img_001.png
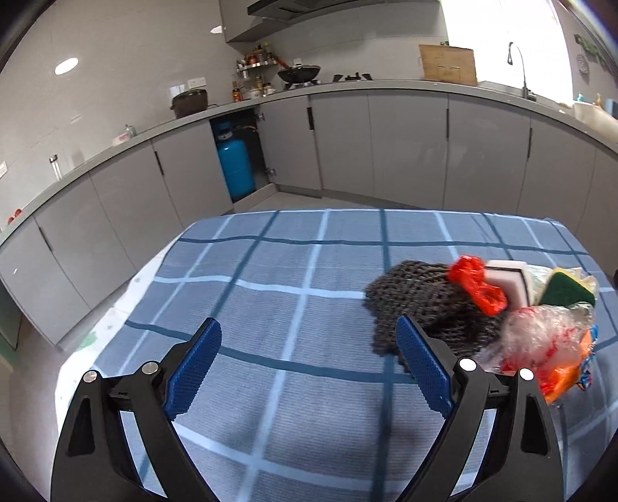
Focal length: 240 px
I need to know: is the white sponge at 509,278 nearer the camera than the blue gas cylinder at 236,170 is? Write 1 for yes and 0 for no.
1
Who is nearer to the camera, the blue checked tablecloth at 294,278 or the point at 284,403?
The point at 284,403 sits closer.
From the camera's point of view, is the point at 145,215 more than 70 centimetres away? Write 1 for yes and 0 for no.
1
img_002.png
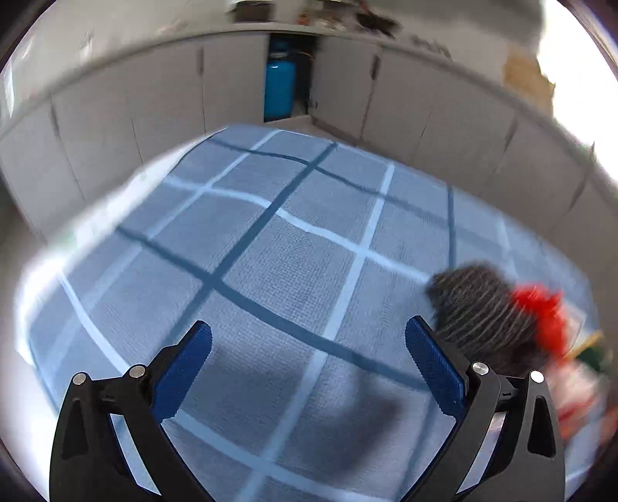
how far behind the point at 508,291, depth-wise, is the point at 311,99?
Around 132 centimetres, I think.
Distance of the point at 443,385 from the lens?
About 7 centimetres.
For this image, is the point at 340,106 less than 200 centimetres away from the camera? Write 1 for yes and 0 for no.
1
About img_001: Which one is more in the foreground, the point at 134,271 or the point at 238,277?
I'd say the point at 238,277.
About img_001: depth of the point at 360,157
Close to 127 centimetres.
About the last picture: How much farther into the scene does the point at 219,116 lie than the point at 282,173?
81 centimetres farther.
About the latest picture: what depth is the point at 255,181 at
About 29 centimetres from the camera.
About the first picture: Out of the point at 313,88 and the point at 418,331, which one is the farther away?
the point at 313,88
